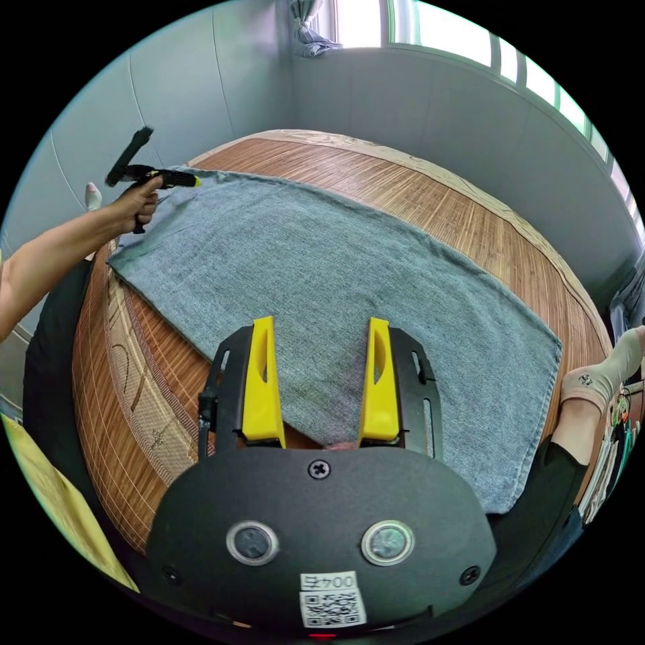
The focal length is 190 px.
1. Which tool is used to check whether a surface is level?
A spirit level
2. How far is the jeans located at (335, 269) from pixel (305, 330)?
Approx. 70 millimeters.
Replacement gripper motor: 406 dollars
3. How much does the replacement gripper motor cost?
406 dollars
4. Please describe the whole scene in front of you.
A piece of blue denim is spread out over a brown woven mat in a room with plain grey walls and bright windows at the upper right. A person's arm reaches in from the left holding a black device, and a foot in a light sock is visible on the right. My black gripper with yellow fingers is in the foreground.
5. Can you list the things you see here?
I can see a blue denim item, a brown woven mat, a black and yellow gripper, a hand holding a black device with a yellow tip, socked feet, a curtain and windows.
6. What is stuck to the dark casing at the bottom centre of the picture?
It's a white label with a QR code printed on it.
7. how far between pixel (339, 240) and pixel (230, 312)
Approx. 139 millimeters.
